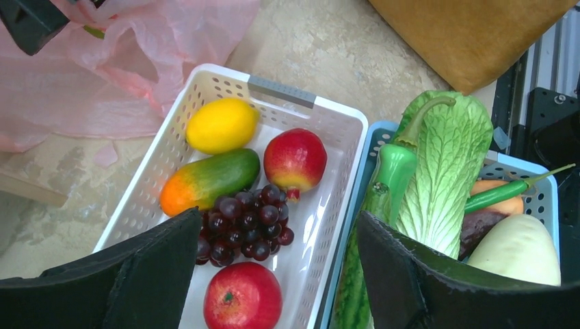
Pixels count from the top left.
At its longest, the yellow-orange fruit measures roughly 4 inches.
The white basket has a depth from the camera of 13 inches.
